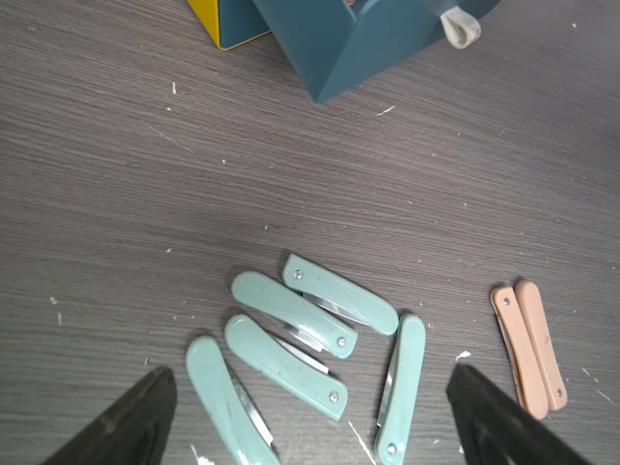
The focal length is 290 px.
Is it more than 9cm from the camera to the grey table @ 86,193? True or false?
true
whats closer to the camera point 543,383 or point 66,324
Answer in a sentence.
Measured from the camera, the closer of point 543,383 and point 66,324 is point 66,324.
Is it the case that point 193,236 lies farther from the camera than point 571,320? True or false?
false
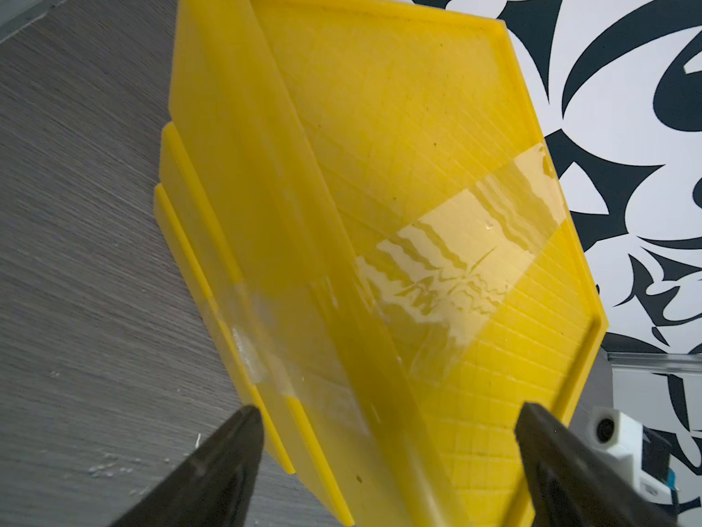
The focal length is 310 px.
Is it more than 20cm from the camera to the yellow drawer cabinet @ 389,175? True or false?
false
whats closer to the camera point 422,137 or point 238,486
Answer in a sentence.
Measured from the camera, the closer of point 422,137 and point 238,486 is point 238,486.
Is it the case that point 660,252 lies farther from the camera than point 465,449? True or false?
true
